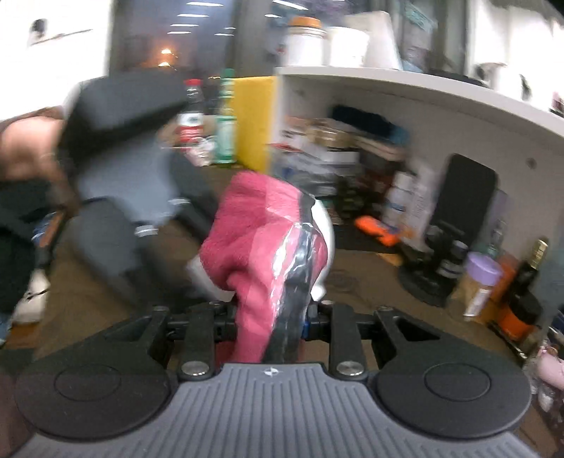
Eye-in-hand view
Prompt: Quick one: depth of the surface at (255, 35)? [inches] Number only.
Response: 35.4

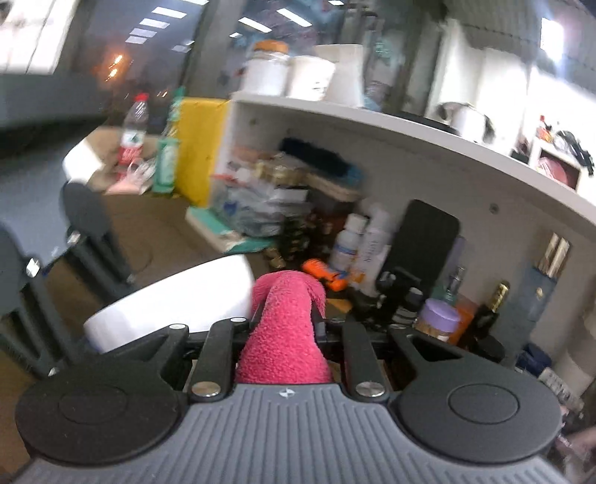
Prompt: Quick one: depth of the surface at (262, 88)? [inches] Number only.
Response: 16.8

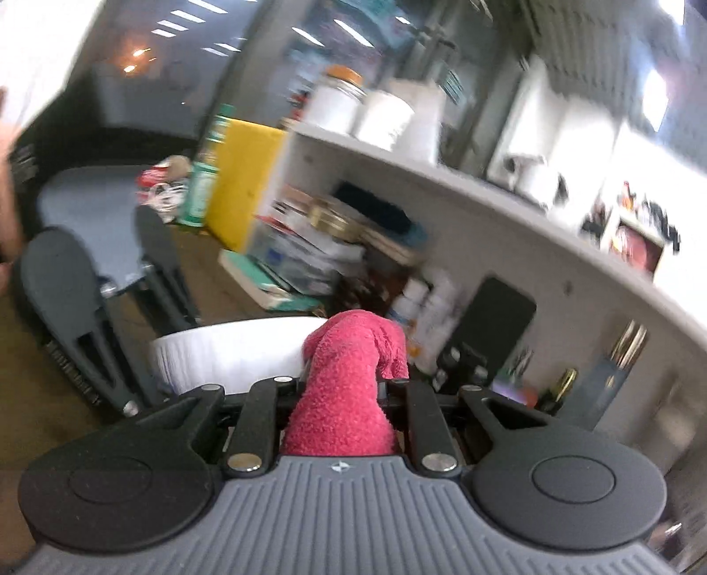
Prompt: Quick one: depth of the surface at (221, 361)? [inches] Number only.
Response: 5.8

